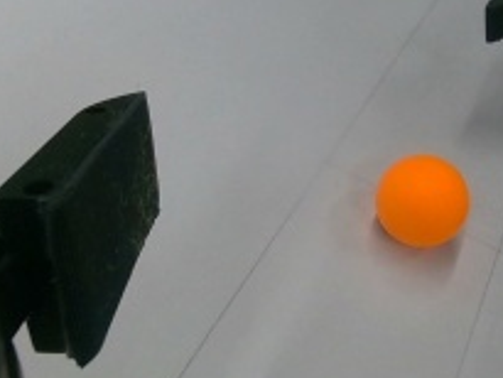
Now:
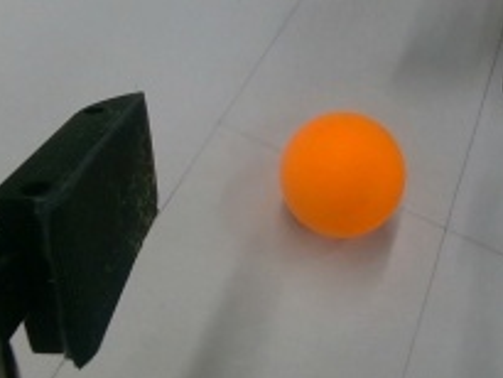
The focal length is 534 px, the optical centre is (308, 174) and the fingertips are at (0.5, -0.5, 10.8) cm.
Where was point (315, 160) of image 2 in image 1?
[401, 188]
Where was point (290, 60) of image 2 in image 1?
[379, 118]
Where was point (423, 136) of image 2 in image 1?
[482, 181]
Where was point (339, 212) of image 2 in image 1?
[418, 227]
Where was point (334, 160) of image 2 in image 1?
[419, 187]
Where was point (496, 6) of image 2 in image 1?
out of view
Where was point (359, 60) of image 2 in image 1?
[433, 120]
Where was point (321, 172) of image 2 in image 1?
[408, 195]
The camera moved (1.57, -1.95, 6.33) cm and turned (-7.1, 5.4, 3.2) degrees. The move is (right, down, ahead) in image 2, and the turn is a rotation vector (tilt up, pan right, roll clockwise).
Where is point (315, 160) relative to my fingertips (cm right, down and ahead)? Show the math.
Match in image 1: (401, 188)
Lens distortion: small
With the camera's turn undone = (401, 188) rotated by (7.1, -5.4, -3.2) degrees = (349, 118)
Disparity in y = 118 - 160 = -42 px
Pixels from centre = 118 - 174 = -56 px
Depth = (focal length × move down - pixels from centre × move ahead) / disparity = (534 × (-1.95) - (-56) × 6.33) / (-42) = (-1041.3 - (-354.48)) / (-42) = -686.82 / (-42) = 16.4 cm
Right of the camera = (x - centre x) × depth / focal length = (315 - 308) × 16.4 / 534 = 0.2 cm
Down from the camera = (y - centre y) × depth / focal length = (160 - 174) × 16.4 / 534 = -0.4 cm
Offset = (right, down, depth) - fingertips = (0.2, -0.4, 16.4) - (0.5, -0.5, 10.8) = (-0.3, 0.1, 5.6) cm
Between the fingers? no
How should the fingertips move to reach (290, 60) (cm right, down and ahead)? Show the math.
Match in image 1: (379, 118)
Lens distortion: small
With the camera's turn undone = (379, 118) rotated by (7.1, -5.4, -3.2) degrees = (324, 48)
Disparity in x = 324 - 290 = 34 px
Pixels from centre = 324 - 308 = 16 px
Depth = (focal length × move right - pixels from centre × move ahead) / disparity = (534 × 1.57 - 16 × 6.33) / 34 = (838.38 - 101.28) / 34 = 737.1 / 34 = 21.7 cm
Right of the camera = (x - centre x) × depth / focal length = (290 - 308) × 21.7 / 534 = -0.7 cm
Down from the camera = (y - centre y) × depth / focal length = (60 - 174) × 21.7 / 534 = -4.6 cm
Offset = (right, down, depth) - fingertips = (-0.7, -4.6, 21.7) - (0.5, -0.5, 10.8) = (-1.2, -4.1, 10.9) cm
Between the fingers? no
